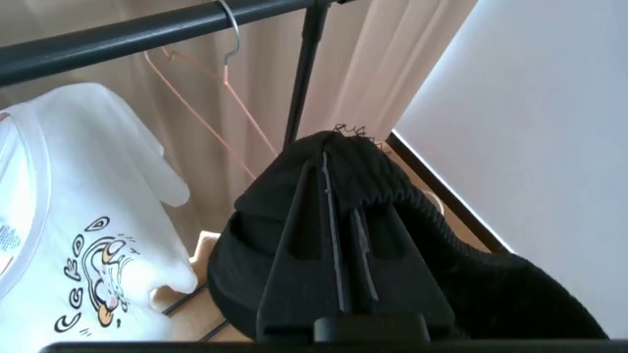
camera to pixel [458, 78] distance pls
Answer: 131 cm
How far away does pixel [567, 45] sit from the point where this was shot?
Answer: 99 cm
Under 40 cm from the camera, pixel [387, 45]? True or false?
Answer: false
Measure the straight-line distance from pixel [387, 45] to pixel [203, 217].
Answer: 88 cm
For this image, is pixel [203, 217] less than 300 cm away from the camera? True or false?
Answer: true
